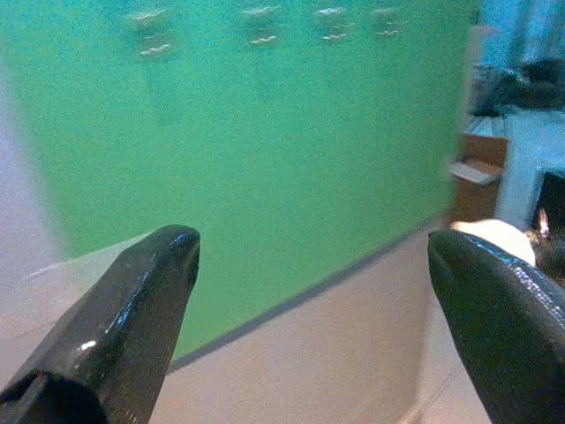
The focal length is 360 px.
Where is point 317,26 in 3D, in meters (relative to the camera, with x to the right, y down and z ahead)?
(0.030, -0.183, 0.354)

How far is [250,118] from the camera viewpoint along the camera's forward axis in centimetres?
33.9

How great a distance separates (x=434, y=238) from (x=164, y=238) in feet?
0.233

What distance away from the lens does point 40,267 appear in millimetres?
267

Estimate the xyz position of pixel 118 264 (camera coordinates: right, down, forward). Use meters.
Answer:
(-0.035, 0.011, 0.074)

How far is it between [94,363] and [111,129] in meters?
0.246

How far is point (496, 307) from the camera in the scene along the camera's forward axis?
7.2 centimetres

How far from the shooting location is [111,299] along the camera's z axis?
65 mm

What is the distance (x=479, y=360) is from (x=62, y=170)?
273 mm

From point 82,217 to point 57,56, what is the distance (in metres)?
0.113

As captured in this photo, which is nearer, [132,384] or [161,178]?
[132,384]

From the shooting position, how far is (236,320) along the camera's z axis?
420 mm

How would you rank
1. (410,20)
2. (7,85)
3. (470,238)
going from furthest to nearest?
(410,20) → (7,85) → (470,238)

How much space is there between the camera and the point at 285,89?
354 mm

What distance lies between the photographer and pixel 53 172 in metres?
0.249

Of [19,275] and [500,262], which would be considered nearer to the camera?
[500,262]

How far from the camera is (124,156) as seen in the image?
0.907 ft

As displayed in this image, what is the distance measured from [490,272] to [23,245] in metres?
0.294

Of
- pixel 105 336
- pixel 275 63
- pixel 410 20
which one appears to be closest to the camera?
pixel 105 336

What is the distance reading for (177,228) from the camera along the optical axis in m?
0.092

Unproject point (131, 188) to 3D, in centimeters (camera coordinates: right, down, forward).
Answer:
(-12.5, -1.9, 28.8)

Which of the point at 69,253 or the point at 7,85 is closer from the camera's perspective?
the point at 7,85

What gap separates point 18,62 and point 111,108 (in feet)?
0.188
